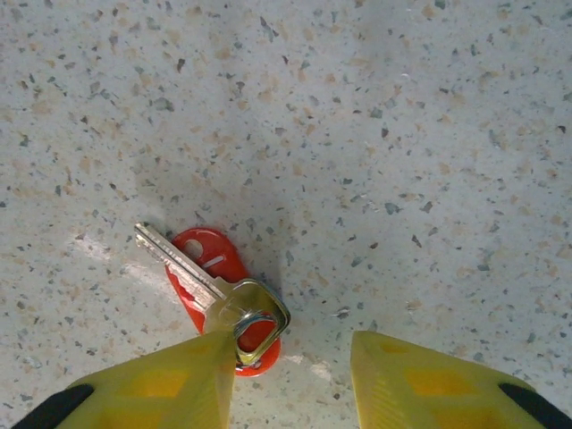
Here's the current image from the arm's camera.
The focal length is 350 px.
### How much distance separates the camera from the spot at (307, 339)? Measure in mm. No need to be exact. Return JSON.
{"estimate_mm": 106}

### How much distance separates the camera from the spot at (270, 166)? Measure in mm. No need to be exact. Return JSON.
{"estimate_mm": 99}

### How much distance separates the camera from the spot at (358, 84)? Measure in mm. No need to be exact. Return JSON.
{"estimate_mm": 94}

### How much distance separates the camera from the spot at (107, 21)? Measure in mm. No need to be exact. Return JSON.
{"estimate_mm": 96}

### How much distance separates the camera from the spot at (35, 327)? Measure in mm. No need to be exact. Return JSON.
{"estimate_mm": 112}

